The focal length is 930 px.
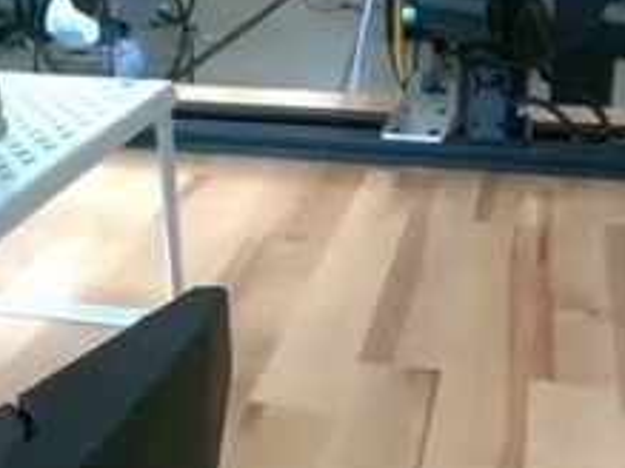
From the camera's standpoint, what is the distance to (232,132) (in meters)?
0.789

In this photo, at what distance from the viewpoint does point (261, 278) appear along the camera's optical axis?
577mm

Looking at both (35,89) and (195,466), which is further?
(35,89)

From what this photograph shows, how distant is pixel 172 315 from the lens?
9.9cm

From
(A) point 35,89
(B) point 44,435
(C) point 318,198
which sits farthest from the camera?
(C) point 318,198

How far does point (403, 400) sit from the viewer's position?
17.81 inches

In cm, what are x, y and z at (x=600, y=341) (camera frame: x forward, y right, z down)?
(50.0, 15.7, 5.8)

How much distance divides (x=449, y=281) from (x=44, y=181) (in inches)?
10.99

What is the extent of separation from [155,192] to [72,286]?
0.491 feet

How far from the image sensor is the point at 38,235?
0.635 meters

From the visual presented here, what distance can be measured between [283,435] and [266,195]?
0.296m

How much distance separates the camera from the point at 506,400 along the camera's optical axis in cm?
45.1

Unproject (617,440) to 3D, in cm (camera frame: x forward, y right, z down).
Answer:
(42.0, 13.9, 9.4)

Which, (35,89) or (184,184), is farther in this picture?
(184,184)

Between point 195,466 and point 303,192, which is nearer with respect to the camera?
point 195,466

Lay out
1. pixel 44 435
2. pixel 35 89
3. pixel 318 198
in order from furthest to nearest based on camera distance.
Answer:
pixel 318 198
pixel 35 89
pixel 44 435

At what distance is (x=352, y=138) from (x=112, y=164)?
19.5 cm

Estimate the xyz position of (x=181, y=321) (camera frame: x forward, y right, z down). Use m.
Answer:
(0.097, -0.013, 0.009)

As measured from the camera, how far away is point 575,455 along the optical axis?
410 millimetres

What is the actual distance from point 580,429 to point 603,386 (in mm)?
41

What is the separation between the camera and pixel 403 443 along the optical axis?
0.421 meters

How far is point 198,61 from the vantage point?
3.631 meters

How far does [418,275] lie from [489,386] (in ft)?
0.414
